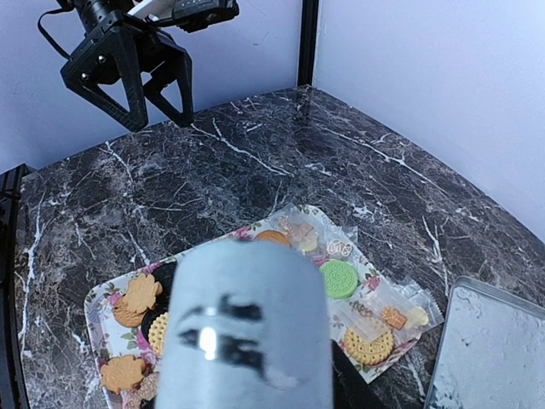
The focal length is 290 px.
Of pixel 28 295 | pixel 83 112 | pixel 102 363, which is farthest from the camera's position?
pixel 83 112

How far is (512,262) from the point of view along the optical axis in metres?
0.311

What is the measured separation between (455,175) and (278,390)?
20.90 inches

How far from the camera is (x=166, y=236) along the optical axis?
34.4 centimetres

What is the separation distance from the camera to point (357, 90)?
63.0cm

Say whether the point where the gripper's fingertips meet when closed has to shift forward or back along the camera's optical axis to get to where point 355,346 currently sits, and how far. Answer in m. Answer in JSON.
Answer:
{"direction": "forward", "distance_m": 0.142}

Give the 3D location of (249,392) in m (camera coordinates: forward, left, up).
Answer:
(0.053, 0.003, -0.039)

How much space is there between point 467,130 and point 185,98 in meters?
0.481

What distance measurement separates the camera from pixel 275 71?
695 mm

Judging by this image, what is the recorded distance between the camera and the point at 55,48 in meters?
0.222

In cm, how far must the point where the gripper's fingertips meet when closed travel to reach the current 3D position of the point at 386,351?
19.4

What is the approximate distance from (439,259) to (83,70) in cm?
42.9

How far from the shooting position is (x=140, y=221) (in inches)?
14.15

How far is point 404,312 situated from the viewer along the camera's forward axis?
241mm

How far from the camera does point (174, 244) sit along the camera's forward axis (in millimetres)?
335

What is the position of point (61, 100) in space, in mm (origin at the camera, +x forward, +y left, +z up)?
(447, 392, 202)

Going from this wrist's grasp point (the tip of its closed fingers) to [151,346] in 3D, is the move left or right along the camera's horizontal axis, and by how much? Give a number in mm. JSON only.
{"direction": "left", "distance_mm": 98}

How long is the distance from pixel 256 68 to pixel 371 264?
21.83 inches

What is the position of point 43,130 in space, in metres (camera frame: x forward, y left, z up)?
(0.455, 0.443, 0.149)

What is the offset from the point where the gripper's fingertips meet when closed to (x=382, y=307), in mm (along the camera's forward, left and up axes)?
(164, -115, -48)

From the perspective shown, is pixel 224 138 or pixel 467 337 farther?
pixel 224 138

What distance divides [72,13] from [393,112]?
2.190ft

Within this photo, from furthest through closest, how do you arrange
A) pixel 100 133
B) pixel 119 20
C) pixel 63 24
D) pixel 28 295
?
pixel 100 133, pixel 63 24, pixel 28 295, pixel 119 20

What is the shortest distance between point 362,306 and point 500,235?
285 mm

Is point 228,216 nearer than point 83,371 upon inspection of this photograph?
No

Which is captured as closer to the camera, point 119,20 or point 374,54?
point 119,20

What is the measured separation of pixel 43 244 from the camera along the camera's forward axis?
32.1 cm
